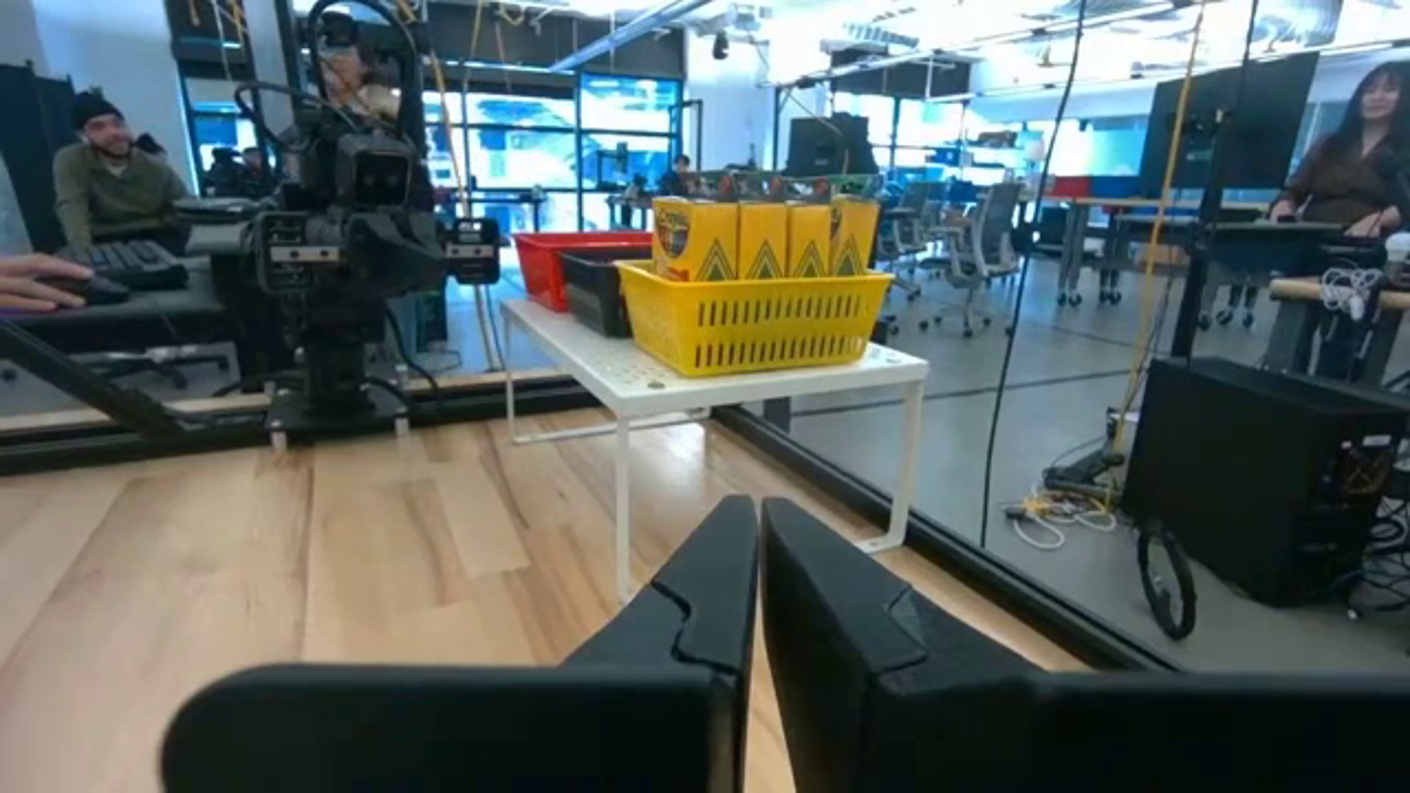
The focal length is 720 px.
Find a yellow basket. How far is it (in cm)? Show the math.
Position in the image: (717, 327)
Edges: (751, 371), (755, 281)
Span in the image = sqrt((755 - 751)**2 + (371 - 281)**2) = 90 px
Actual span ~ 5.4 cm
Distance from the camera = focal length * actual span / span in the image = 720 * 5.4 / 90 = 43.2 cm
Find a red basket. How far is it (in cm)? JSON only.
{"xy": [540, 245], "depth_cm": 59.7}
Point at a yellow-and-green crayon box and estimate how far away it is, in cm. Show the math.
Position in the image: (809, 216)
Edges: (807, 205), (807, 276)
Span in the image = 276 - 205 = 71 px
Actual span ~ 4.2 cm
Distance from the camera = focal length * actual span / span in the image = 720 * 4.2 / 71 = 42.6 cm
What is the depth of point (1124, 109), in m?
4.095
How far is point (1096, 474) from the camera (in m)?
2.806
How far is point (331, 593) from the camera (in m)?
0.439
